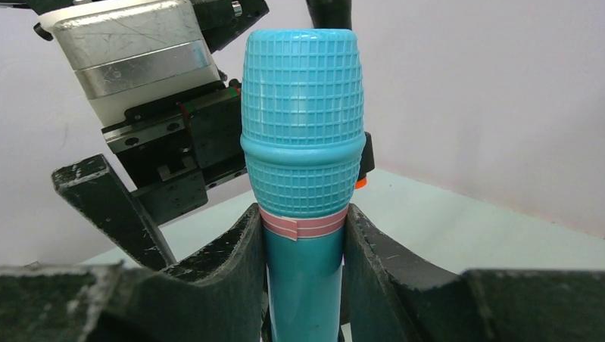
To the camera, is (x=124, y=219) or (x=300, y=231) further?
(x=124, y=219)

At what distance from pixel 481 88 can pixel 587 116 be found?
0.173 meters

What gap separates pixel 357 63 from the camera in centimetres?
10.4

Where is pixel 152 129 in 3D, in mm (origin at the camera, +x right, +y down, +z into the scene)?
(-72, -20, 158)

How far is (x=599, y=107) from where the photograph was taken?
1.671ft

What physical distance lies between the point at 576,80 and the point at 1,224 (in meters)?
0.979

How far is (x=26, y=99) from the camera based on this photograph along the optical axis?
52.3 centimetres

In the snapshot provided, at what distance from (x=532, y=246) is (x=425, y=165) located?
29.4 centimetres

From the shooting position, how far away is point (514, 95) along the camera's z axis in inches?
23.26

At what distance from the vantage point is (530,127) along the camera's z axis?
1.928ft

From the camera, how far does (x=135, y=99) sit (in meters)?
0.143

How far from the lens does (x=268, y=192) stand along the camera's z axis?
0.368 feet

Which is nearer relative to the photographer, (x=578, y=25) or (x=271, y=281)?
(x=271, y=281)

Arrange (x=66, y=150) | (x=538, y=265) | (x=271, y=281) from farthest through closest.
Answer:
(x=66, y=150), (x=538, y=265), (x=271, y=281)

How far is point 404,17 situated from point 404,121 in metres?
0.227

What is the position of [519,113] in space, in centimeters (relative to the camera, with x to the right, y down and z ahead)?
(40.2, -10.6, 59.4)

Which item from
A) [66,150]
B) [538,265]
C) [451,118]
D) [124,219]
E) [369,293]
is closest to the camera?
[369,293]

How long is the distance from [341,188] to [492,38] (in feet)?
2.068

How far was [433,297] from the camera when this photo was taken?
0.045 m

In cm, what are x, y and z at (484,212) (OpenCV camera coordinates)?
(35.7, 8.2, 62.9)

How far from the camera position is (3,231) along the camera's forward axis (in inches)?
21.62

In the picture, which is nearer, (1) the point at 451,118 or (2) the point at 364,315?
(2) the point at 364,315

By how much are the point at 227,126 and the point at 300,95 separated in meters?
0.089
